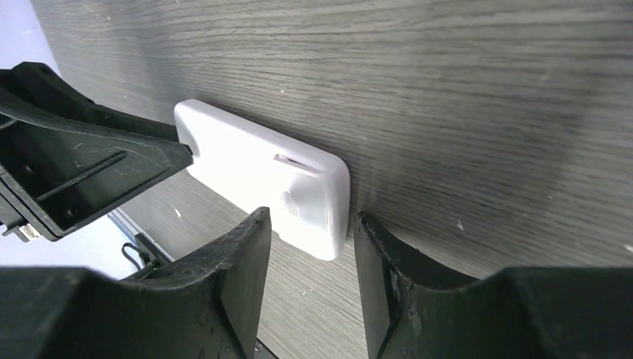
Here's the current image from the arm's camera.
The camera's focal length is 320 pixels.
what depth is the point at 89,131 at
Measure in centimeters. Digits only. 17.5
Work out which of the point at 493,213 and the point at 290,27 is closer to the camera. point at 493,213
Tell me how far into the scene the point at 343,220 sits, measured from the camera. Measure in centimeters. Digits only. 15.4
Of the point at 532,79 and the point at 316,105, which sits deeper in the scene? point at 316,105
